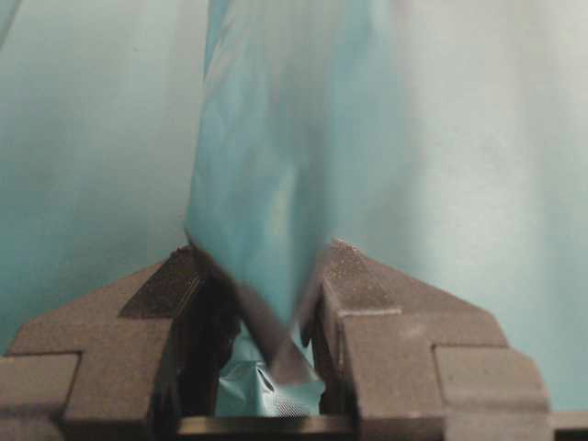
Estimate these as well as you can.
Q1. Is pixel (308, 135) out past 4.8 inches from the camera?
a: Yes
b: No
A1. a

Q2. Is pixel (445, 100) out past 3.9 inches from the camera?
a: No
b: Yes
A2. b

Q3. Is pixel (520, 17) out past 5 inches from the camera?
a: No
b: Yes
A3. b

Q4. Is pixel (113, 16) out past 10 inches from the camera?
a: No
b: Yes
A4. a

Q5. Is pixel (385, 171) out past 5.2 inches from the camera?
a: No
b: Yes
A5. b

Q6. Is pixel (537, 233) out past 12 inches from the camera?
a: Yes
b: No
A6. b

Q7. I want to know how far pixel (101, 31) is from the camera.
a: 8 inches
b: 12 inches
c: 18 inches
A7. a

